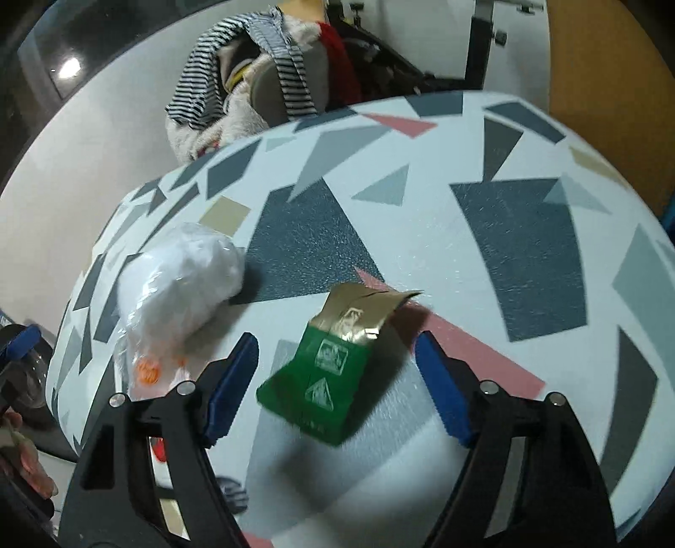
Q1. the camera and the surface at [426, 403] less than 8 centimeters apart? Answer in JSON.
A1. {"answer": false}

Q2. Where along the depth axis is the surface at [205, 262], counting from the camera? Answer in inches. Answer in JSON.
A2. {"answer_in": 6.3}

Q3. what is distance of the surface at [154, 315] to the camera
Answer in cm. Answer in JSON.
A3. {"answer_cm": 12.8}

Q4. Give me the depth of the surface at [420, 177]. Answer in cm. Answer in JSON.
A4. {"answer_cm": 21.6}

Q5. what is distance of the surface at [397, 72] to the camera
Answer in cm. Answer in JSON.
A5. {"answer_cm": 56.7}

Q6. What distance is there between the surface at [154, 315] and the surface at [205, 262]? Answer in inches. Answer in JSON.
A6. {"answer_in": 2.0}

